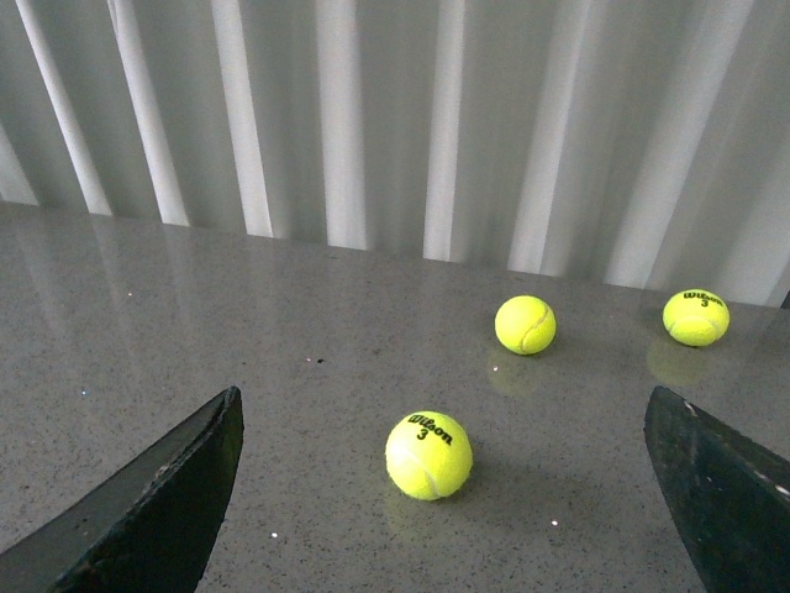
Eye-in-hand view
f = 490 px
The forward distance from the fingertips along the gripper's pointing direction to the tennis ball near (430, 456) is 0.179 metres.
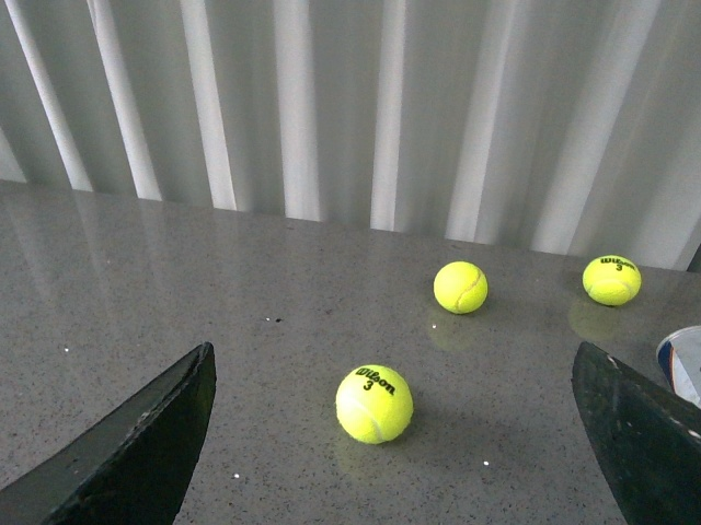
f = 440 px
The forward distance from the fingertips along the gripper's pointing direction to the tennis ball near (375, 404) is 0.177 metres.
